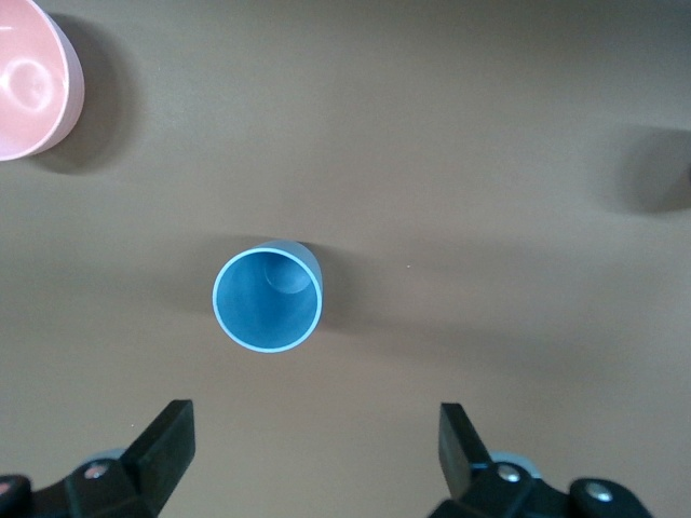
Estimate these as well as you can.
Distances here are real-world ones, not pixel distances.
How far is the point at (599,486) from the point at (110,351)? Approx. 44.9 centimetres.
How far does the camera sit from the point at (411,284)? Approx. 40.6 centimetres.
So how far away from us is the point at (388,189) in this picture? Approx. 38.8 centimetres.
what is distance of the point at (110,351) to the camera Approx. 42.6 centimetres.
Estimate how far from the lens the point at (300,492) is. Approx. 45.9 centimetres.
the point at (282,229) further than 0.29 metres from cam Yep.
